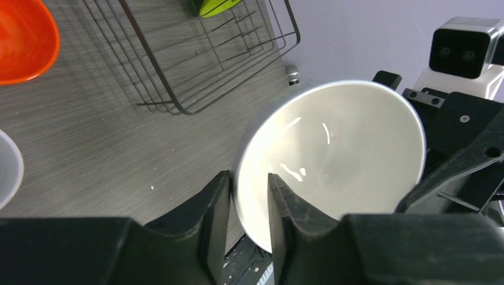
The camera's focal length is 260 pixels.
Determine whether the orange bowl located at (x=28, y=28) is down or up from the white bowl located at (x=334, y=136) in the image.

up

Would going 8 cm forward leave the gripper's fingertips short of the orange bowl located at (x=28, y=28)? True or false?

true

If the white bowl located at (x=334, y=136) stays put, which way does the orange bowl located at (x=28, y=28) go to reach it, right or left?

right

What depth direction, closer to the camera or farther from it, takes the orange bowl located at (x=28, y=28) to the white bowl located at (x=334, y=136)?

closer

